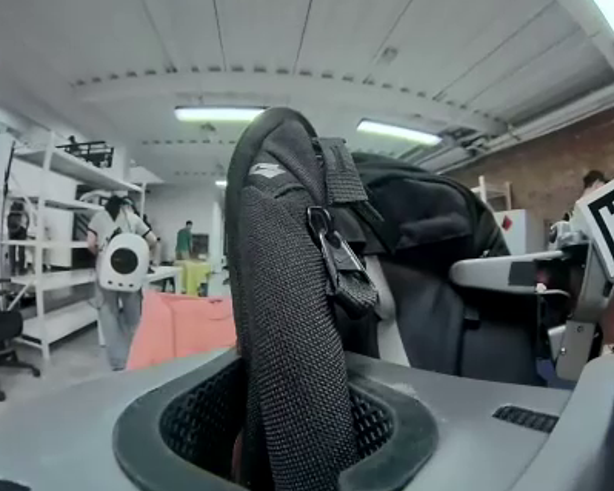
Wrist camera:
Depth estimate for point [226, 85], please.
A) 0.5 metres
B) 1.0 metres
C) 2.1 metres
C) 2.1 metres
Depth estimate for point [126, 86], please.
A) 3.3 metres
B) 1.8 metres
B) 1.8 metres
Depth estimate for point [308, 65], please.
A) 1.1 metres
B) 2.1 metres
B) 2.1 metres
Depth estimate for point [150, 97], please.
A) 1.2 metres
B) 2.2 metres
B) 2.2 metres
